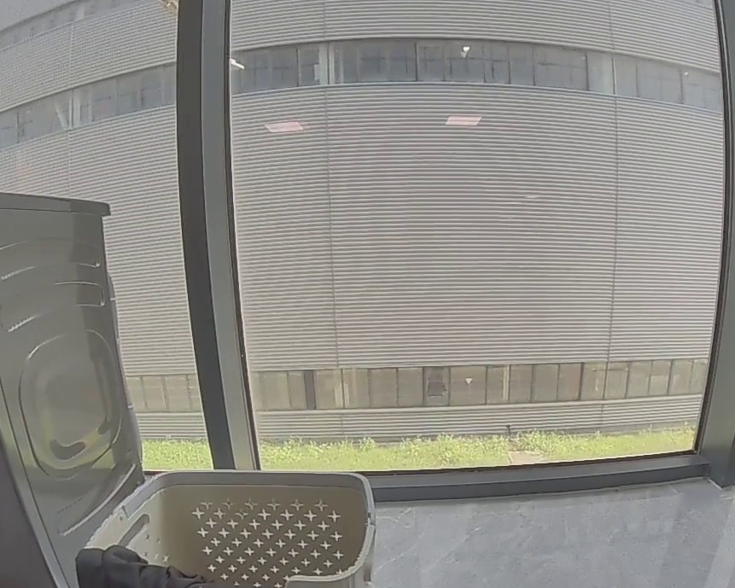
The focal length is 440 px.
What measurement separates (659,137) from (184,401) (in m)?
1.538

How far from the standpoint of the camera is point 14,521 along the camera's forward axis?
0.570m

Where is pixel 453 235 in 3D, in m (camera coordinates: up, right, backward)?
(0.155, 0.220, -1.143)

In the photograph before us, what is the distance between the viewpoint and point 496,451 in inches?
47.62

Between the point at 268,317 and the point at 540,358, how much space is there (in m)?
0.757

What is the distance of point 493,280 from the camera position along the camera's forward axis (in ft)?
3.787

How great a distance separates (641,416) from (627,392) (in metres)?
0.106

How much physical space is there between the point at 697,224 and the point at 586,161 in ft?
1.319

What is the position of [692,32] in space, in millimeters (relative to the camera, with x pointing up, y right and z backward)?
(820, 932, -1048)

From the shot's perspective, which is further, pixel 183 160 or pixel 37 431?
pixel 183 160

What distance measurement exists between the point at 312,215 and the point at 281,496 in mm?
713

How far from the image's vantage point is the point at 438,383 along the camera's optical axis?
1.192m

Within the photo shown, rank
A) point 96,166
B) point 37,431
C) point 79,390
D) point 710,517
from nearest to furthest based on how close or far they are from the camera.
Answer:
point 37,431
point 79,390
point 710,517
point 96,166

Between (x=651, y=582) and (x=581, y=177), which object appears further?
(x=581, y=177)

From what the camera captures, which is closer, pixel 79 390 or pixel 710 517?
pixel 79 390

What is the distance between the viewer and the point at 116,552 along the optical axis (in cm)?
46.3

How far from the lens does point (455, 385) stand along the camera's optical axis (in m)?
1.192

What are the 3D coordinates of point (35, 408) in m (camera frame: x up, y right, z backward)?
(-0.172, -0.570, -0.642)

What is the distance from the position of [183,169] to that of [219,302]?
1.083 feet

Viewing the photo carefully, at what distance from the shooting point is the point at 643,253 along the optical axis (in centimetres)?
113.1

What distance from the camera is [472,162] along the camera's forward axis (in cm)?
111.9

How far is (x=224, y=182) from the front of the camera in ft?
3.683

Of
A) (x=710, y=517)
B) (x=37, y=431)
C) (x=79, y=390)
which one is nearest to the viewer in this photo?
(x=37, y=431)
